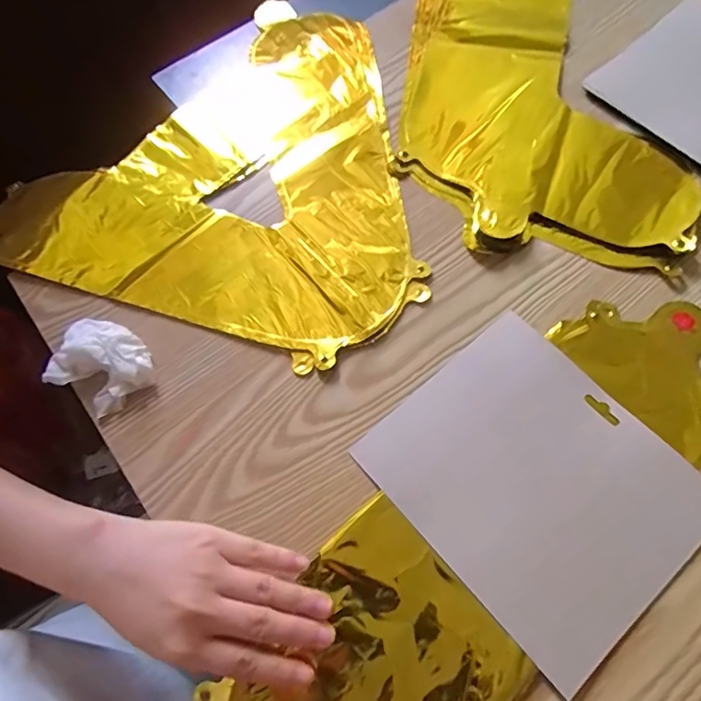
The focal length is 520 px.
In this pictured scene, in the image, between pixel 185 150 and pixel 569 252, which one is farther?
pixel 185 150

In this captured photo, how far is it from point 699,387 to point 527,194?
198 millimetres

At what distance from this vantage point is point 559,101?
1.583ft

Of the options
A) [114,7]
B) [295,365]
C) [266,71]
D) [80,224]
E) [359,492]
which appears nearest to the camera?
[359,492]

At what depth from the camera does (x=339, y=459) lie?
366mm

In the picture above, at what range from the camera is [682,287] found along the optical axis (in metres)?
0.41

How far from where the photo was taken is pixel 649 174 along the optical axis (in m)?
0.44

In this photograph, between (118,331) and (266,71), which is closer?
(118,331)

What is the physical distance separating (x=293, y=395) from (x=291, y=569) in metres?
0.12

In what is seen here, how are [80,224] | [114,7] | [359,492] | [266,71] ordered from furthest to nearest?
1. [114,7]
2. [266,71]
3. [80,224]
4. [359,492]

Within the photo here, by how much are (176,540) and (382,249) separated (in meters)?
0.26

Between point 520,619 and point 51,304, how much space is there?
41.8 centimetres

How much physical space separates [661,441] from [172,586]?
1.078ft

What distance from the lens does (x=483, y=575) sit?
333mm

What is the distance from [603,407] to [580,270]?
11.5 cm

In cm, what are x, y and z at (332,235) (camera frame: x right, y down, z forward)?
(-1.5, -9.6, 44.0)

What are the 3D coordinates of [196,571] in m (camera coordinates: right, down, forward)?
(-0.090, 0.129, 0.305)

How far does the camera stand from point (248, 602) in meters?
0.31

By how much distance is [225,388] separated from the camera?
1.292 feet

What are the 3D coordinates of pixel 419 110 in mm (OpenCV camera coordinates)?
(64, -222, 486)

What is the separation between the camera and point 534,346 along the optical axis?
0.39m

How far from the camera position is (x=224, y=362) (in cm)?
40.3
